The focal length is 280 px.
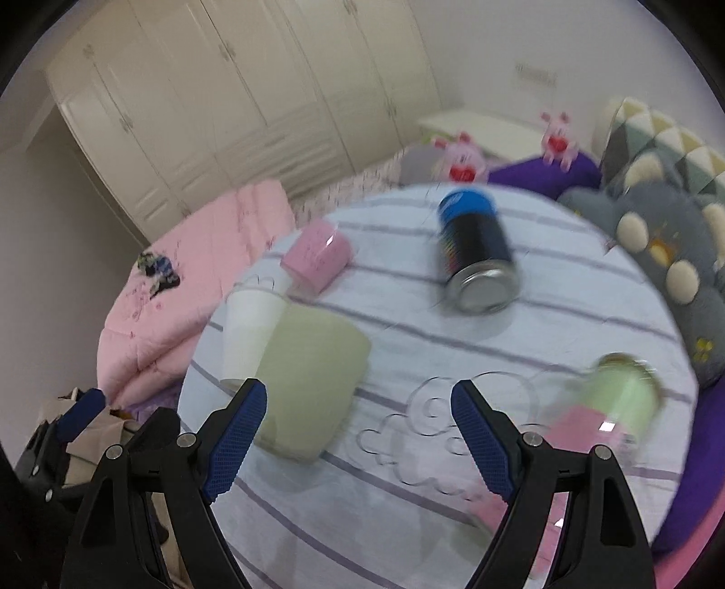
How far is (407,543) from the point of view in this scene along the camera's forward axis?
137 mm

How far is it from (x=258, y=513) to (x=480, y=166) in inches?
26.80

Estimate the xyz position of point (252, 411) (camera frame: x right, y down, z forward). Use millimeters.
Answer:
(-41, 39, 99)

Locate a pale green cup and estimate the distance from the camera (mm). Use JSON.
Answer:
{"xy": [313, 381], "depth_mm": 179}

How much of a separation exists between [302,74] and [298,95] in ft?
0.497

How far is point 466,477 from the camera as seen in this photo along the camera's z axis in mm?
155

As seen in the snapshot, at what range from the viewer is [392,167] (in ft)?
4.174

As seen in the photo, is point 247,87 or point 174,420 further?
point 247,87

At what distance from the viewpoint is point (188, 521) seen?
0.041 meters

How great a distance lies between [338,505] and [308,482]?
3.1cm

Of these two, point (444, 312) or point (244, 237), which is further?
point (244, 237)

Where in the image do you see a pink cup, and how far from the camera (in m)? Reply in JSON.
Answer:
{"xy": [317, 258], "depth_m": 0.282}

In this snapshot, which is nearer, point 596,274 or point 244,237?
point 596,274

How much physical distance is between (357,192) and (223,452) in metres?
1.388

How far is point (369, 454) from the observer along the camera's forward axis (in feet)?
0.616

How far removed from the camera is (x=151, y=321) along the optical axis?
70.7cm

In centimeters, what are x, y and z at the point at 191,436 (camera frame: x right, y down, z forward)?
(-5.3, 4.0, 7.1)

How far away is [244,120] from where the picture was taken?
1333 millimetres

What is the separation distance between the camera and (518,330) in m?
0.206

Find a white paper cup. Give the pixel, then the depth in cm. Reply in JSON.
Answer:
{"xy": [249, 331], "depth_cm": 23.1}
